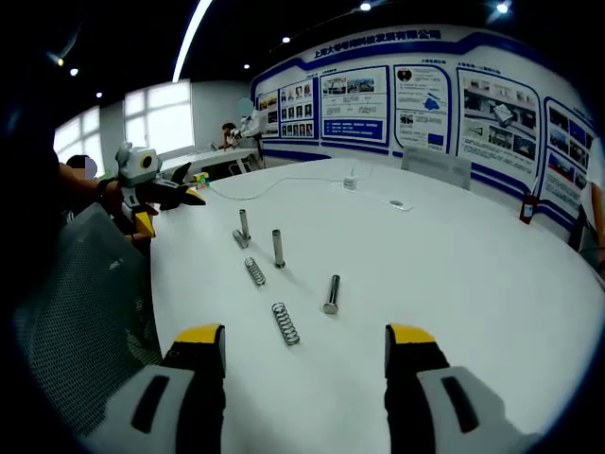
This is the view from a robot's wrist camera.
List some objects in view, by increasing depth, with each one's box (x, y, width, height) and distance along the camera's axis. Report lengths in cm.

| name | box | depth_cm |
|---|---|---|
| metal spring | [271, 303, 29, 42] | 19.4 |
| silver metal bolt | [323, 274, 17, 41] | 21.5 |
| metal spring | [245, 257, 21, 29] | 28.2 |
| silver metal bolt | [272, 230, 13, 39] | 29.0 |
| silver metal bolt | [239, 209, 12, 31] | 35.6 |
| white power adapter | [343, 168, 13, 22] | 60.4 |
| colorful puzzle cube | [194, 172, 16, 16] | 71.8 |
| white information board | [393, 65, 57, 87] | 152.3 |
| white information board | [320, 66, 69, 78] | 203.7 |
| white information board | [279, 79, 37, 60] | 288.0 |
| white information board | [258, 91, 21, 47] | 329.2 |

